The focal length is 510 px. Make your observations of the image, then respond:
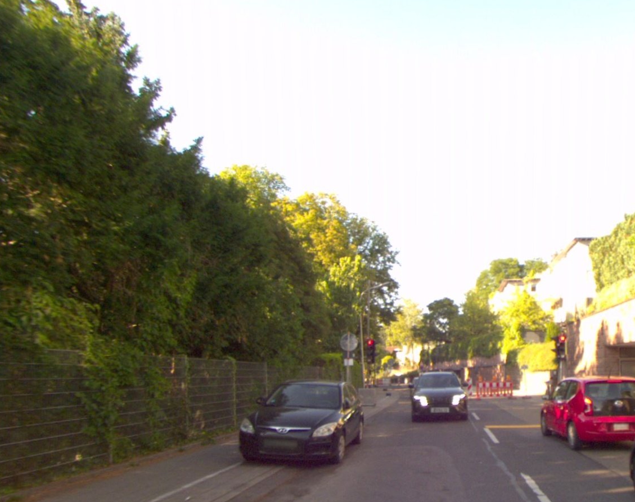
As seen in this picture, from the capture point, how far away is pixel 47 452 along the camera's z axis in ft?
25.0

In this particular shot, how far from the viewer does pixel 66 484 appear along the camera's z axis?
7.94m

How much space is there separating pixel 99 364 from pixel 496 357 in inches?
1939

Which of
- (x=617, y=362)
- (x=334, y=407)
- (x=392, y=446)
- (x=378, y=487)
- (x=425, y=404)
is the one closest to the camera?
(x=378, y=487)

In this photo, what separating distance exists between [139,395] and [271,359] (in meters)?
8.06

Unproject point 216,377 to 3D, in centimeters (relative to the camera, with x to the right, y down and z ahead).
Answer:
(-240, 311, 1310)

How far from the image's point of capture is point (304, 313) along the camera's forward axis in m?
22.3

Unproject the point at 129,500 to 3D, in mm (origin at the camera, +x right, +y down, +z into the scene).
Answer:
(-2482, 3323, 7032)

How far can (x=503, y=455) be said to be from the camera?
8.92m

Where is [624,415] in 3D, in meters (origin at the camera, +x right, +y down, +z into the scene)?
(5.59, 2.85, 8.10)

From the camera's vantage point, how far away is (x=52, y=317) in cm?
808

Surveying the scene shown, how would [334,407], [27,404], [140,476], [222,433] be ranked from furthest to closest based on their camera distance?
1. [222,433]
2. [334,407]
3. [140,476]
4. [27,404]

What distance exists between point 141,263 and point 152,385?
2.16 m

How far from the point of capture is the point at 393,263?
54479mm

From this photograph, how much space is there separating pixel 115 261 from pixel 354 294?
103 feet

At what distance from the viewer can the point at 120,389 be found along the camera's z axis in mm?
9090

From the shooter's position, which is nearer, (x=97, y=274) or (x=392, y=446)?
(x=97, y=274)

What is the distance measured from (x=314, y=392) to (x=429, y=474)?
3.14 metres

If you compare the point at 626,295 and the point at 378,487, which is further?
the point at 626,295

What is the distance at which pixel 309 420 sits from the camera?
8964mm

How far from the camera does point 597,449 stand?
29.3ft

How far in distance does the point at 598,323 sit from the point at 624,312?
2942 mm

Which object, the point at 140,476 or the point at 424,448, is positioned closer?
the point at 140,476
